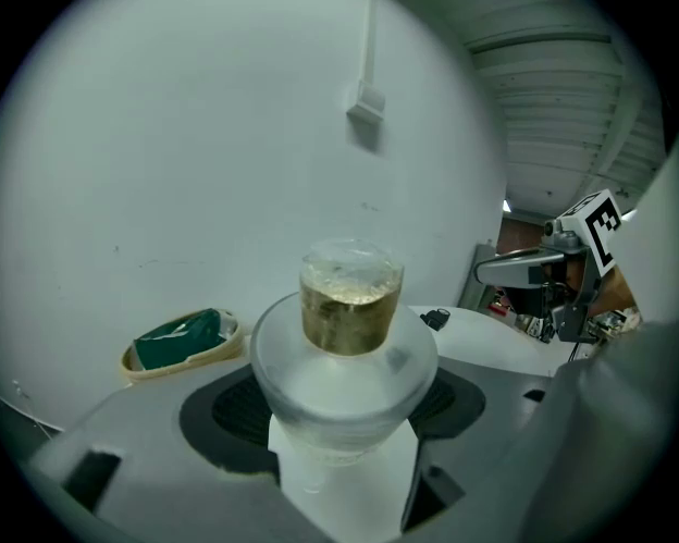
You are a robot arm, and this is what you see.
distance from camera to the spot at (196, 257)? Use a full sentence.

The estimated depth of the spot at (196, 257) from the camera is 254 millimeters.

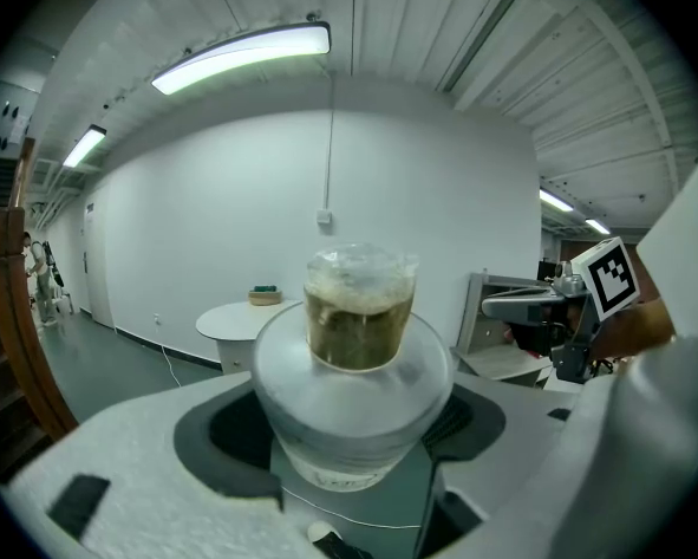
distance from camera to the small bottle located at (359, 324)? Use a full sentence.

The estimated depth of the small bottle located at (359, 324) from the camera is 68 millimeters.

